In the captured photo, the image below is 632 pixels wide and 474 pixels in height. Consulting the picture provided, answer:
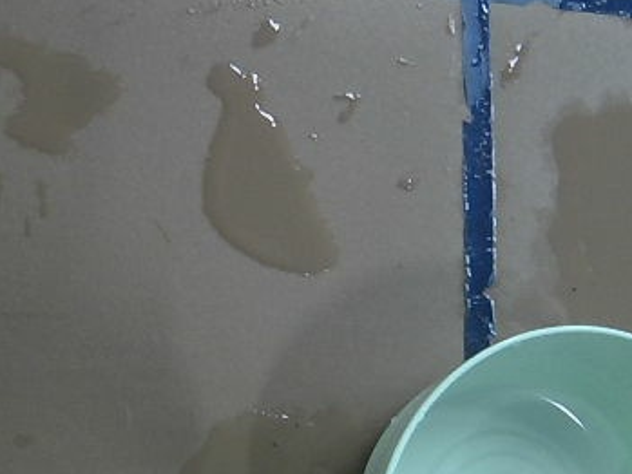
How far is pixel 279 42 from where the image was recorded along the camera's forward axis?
0.868ft

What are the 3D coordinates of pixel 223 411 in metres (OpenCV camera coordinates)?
(-0.027, 0.051, 0.243)

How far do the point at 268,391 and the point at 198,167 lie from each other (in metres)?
0.070

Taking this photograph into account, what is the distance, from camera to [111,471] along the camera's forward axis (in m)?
0.232

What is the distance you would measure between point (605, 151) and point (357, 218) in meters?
0.091

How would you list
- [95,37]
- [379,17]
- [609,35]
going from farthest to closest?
[609,35] → [379,17] → [95,37]

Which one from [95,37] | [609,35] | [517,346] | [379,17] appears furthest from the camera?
[609,35]

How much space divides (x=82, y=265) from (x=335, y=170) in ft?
0.271

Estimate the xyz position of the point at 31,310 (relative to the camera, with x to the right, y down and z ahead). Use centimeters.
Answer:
(-8.0, 2.1, 23.2)

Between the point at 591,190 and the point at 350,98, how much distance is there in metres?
0.087

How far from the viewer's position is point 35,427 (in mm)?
228

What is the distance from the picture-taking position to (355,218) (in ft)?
0.865

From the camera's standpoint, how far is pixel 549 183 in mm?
284

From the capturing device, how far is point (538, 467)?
0.865 ft

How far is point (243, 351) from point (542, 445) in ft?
0.323

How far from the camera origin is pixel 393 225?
267 mm

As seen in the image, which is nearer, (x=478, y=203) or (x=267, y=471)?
(x=267, y=471)

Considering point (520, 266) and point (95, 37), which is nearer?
point (95, 37)

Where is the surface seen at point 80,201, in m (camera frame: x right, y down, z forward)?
(-0.068, -0.010, 0.240)

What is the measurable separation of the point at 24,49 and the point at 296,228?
0.095 metres

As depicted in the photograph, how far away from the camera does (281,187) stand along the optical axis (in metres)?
0.258

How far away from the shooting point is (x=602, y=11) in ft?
0.980

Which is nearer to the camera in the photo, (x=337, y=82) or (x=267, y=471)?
(x=267, y=471)
